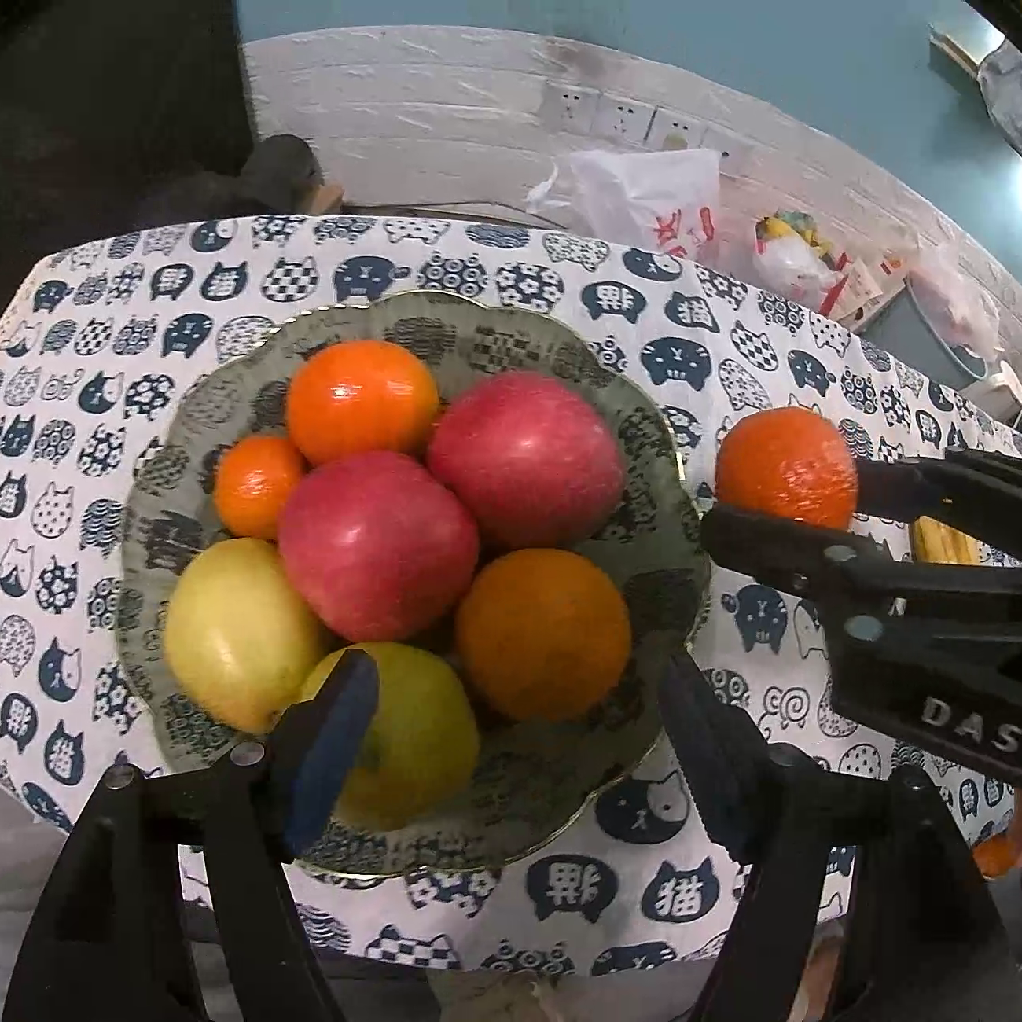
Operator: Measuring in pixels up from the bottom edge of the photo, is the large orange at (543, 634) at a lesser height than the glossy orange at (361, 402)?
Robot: yes
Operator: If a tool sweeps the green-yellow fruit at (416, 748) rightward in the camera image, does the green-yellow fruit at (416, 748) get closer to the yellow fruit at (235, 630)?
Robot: no
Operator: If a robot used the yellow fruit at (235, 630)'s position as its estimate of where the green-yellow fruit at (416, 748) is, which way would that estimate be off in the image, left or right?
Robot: left
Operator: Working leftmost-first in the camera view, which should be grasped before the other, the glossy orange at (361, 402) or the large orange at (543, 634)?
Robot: the glossy orange
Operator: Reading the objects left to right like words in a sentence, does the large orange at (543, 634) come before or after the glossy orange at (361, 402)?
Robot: after
